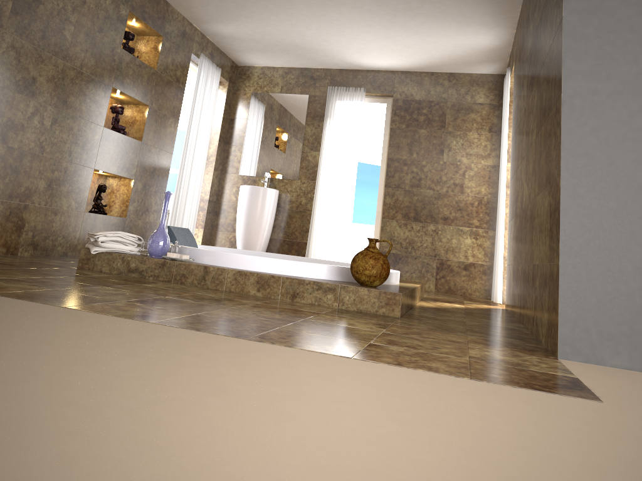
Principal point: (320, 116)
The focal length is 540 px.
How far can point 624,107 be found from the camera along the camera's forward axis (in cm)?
225

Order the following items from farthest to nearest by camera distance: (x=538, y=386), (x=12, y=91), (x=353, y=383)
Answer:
(x=12, y=91) > (x=538, y=386) > (x=353, y=383)

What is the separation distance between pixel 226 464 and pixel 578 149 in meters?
1.97

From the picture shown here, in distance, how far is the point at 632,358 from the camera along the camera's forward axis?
2.02 m

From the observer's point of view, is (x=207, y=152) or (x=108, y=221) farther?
(x=207, y=152)

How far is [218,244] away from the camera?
6545mm

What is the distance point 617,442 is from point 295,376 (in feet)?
2.23

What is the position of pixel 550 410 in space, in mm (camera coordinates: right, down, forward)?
(530, 681, 1252)

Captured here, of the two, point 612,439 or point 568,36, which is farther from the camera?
point 568,36

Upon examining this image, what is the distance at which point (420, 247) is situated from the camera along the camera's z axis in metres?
5.97

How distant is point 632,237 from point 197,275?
2.25m

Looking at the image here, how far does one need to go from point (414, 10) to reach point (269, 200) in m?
2.70

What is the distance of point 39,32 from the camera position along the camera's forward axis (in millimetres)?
3831

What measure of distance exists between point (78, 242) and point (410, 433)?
158 inches

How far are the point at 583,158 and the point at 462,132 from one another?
3.99 metres

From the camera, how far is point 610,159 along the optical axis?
87.2 inches

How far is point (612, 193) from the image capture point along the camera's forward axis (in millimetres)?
2181

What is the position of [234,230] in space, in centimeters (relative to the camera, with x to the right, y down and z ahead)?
(-104, 139, 654)

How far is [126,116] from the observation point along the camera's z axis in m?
5.23

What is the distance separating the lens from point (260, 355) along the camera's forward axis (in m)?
1.46

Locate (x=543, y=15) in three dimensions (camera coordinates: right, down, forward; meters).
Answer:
(1.28, -0.58, 3.11)

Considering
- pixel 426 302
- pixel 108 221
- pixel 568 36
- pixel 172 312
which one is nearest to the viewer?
pixel 172 312

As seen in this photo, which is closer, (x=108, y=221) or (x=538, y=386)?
(x=538, y=386)
